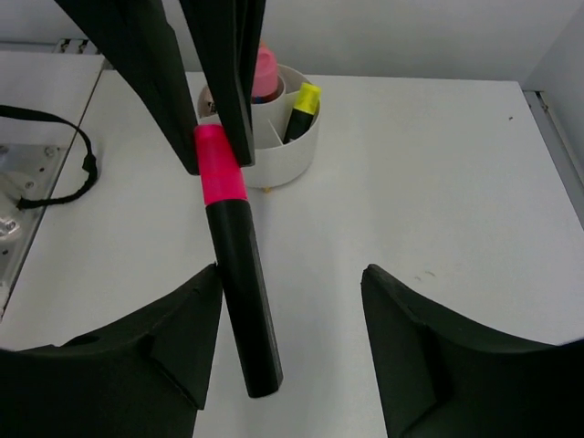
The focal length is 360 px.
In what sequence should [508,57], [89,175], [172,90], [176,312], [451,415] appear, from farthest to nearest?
[508,57], [89,175], [172,90], [176,312], [451,415]

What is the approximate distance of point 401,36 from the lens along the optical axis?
62.4 cm

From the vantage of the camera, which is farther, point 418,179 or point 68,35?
point 68,35

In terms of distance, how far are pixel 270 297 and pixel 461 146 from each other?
1.169 feet

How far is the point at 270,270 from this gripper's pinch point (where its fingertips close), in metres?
0.276

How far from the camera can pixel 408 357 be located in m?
0.094

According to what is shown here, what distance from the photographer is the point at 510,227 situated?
0.462m

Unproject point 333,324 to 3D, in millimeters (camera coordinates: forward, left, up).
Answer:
(393, -38, -110)

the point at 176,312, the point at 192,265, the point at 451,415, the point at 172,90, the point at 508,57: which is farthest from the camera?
the point at 508,57

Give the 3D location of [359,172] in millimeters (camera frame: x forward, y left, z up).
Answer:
(496, -84, 70)

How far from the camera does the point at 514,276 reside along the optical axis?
427 mm

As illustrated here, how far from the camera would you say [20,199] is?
0.437m

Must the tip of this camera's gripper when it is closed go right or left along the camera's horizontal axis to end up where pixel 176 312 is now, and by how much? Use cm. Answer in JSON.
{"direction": "left", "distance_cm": 3.0}

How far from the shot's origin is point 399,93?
0.578m

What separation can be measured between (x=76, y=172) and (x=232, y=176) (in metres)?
0.436

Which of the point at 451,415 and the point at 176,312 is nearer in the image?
the point at 451,415

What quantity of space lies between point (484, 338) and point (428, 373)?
0.014 meters

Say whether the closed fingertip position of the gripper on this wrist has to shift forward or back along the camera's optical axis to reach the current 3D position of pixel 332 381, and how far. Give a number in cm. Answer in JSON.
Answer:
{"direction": "forward", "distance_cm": 21.5}

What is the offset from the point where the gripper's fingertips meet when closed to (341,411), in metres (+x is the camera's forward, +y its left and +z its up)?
(0.202, -0.045, -0.164)

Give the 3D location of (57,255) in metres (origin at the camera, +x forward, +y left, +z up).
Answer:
(0.420, 0.286, -0.038)

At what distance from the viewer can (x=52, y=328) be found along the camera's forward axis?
0.380 metres

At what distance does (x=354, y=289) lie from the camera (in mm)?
413

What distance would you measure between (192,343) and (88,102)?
567 mm

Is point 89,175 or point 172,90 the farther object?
point 89,175

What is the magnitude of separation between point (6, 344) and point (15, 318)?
0.028 m

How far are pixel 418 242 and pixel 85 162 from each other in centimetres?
44.5

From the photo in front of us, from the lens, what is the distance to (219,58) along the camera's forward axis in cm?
11.7
